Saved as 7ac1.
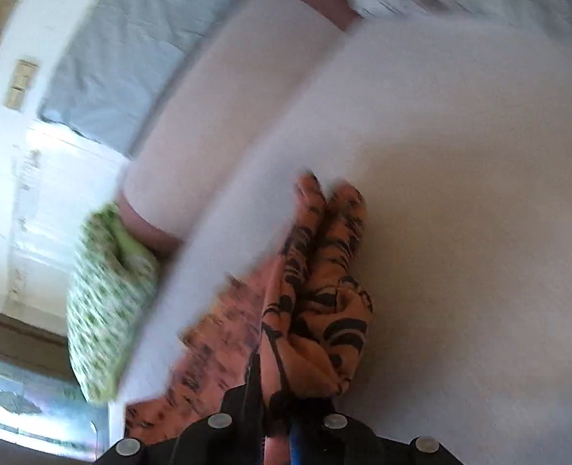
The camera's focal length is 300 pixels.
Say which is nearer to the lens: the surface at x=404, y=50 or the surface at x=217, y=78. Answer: The surface at x=404, y=50
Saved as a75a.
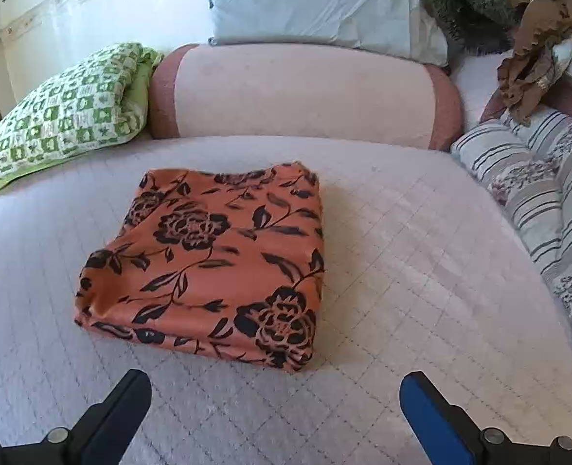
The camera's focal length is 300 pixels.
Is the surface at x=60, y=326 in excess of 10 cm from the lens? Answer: Yes
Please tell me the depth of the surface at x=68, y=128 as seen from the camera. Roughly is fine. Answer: ~53 cm
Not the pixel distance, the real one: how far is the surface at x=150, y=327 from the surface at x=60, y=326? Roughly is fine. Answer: ~16 cm
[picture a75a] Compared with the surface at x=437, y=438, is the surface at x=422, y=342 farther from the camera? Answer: Yes
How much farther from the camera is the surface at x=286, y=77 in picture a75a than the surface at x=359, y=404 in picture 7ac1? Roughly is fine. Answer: 47 cm
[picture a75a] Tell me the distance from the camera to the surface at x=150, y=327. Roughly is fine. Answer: ~27 cm
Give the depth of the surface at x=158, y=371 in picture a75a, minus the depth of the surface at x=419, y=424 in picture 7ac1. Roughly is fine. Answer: 10 cm
